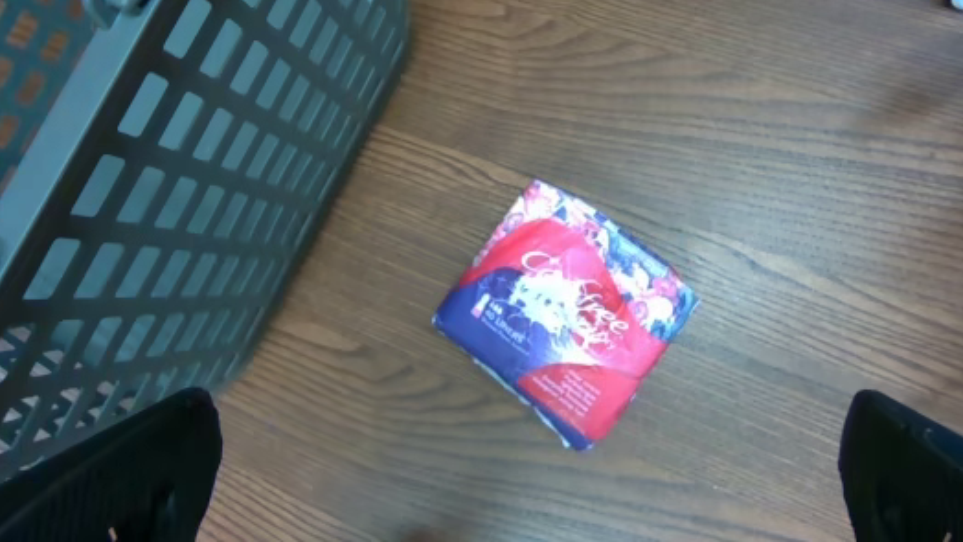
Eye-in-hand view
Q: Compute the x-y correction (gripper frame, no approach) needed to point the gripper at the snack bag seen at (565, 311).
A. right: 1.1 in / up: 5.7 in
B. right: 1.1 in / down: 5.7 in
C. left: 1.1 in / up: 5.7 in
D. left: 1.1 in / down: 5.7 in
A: B
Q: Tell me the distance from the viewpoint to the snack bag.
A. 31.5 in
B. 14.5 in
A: B
